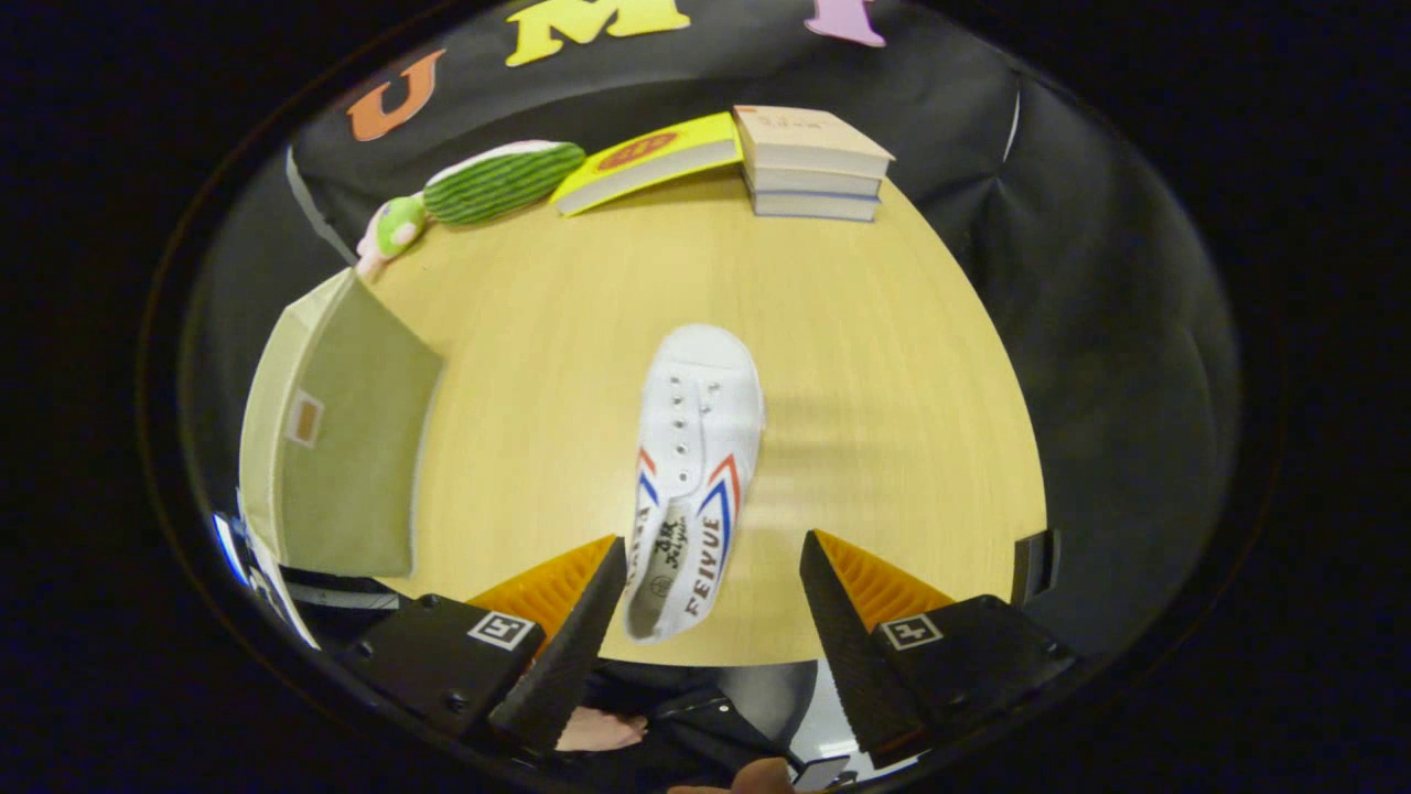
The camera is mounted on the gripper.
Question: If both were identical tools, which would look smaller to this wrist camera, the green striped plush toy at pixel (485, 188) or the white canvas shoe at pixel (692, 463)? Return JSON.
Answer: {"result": "the green striped plush toy"}

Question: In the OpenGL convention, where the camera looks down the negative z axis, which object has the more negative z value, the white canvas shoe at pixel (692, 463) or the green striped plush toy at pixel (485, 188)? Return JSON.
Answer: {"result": "the green striped plush toy"}

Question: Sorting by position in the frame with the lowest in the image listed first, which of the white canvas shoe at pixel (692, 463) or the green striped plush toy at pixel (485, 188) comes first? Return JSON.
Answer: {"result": "the white canvas shoe"}

